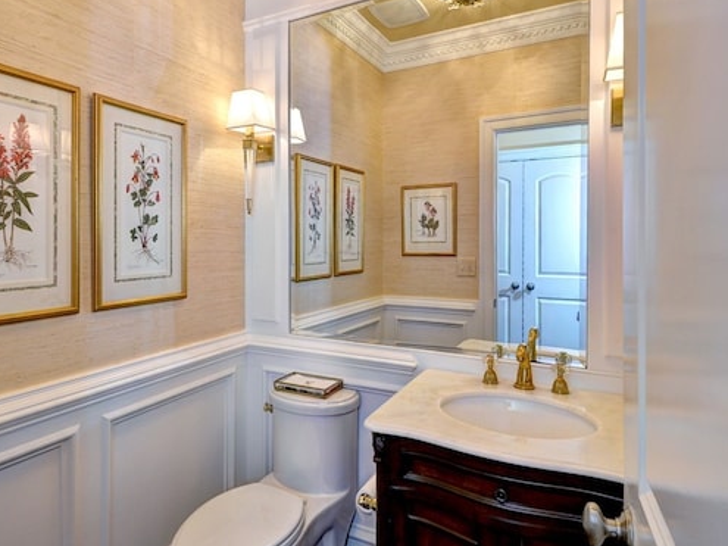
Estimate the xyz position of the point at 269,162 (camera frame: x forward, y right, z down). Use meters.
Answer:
(1.89, -0.41, -0.48)

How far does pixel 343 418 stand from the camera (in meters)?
1.60

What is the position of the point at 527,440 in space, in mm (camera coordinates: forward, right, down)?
(1104, 399, 413)

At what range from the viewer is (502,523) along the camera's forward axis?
3.49 ft

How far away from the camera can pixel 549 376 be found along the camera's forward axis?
1.44 m

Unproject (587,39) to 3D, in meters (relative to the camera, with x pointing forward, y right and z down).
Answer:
(1.38, 0.68, -0.72)

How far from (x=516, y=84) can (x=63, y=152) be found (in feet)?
4.71

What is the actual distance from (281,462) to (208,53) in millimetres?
1613

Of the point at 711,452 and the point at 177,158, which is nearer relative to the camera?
the point at 711,452

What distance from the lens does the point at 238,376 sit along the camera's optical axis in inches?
75.1

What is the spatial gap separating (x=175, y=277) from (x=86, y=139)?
1.77 ft

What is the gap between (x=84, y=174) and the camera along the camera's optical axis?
1.29 meters

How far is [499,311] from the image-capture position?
155cm

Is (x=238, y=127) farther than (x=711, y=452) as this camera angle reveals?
Yes

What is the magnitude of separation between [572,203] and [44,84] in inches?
62.5

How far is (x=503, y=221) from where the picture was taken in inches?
60.7

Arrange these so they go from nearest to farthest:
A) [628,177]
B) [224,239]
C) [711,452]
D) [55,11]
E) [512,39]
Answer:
[711,452]
[628,177]
[55,11]
[512,39]
[224,239]

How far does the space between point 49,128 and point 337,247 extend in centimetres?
107

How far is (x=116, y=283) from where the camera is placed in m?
1.40

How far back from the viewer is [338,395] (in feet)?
5.40

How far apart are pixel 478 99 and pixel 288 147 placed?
78 centimetres

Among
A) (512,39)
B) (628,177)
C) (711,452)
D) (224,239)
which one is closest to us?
(711,452)

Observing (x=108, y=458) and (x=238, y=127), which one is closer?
(x=108, y=458)
